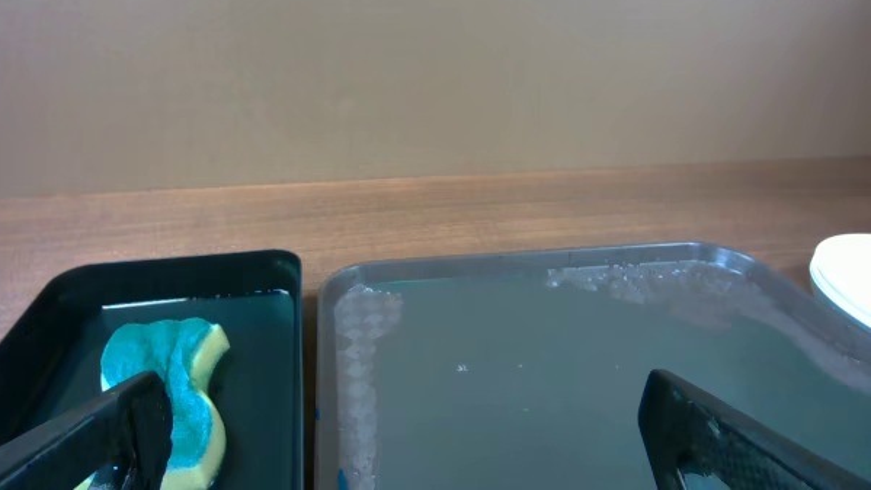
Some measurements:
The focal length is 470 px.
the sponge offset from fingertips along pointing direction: 0.16 m.
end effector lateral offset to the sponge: Left by 0.14 m.
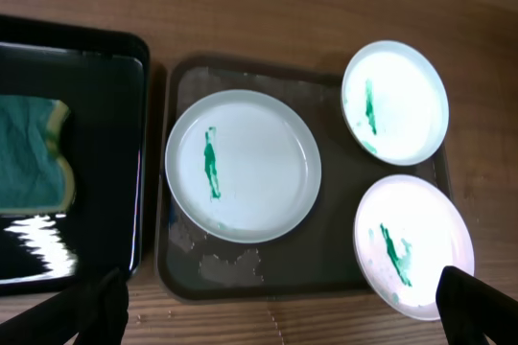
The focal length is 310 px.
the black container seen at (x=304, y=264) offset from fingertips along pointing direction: 0.22 m.
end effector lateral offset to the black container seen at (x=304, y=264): Right by 0.03 m.
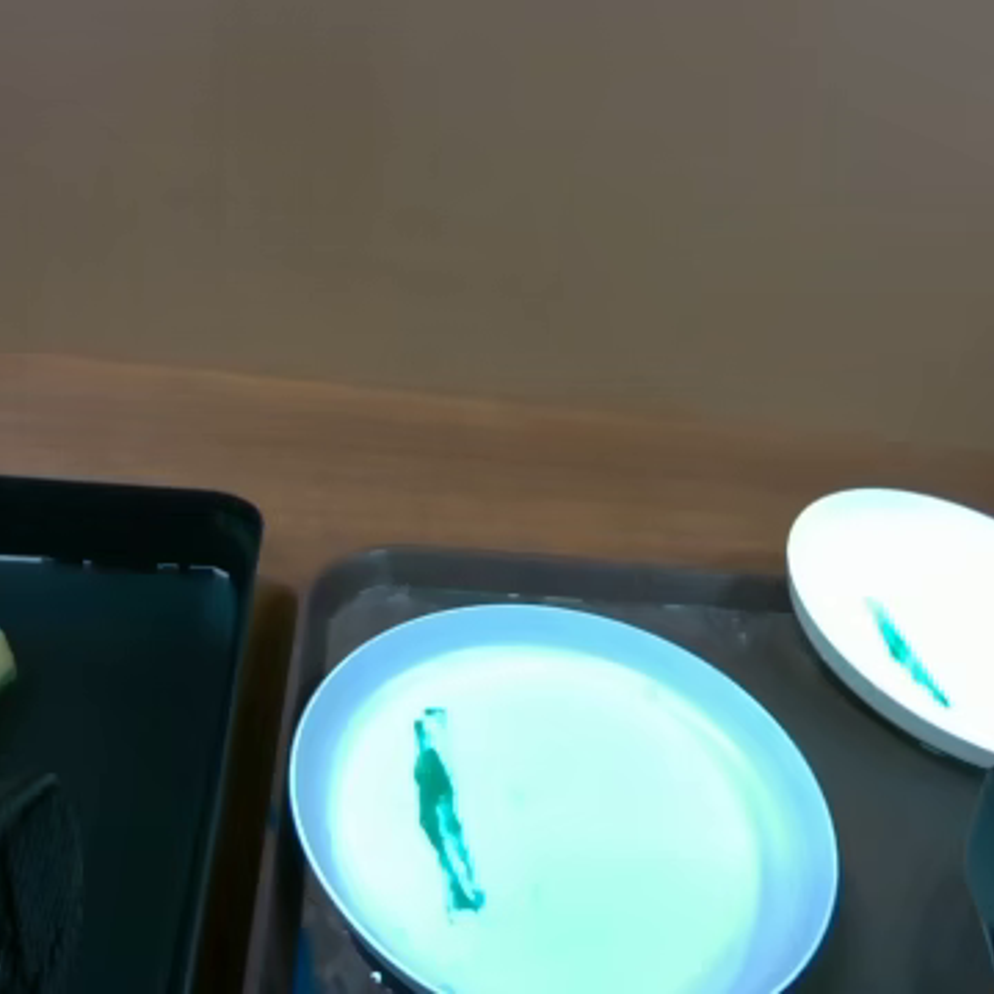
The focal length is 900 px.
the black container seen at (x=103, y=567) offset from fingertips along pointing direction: 0.26 m.
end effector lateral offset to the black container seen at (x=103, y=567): Left by 0.18 m.
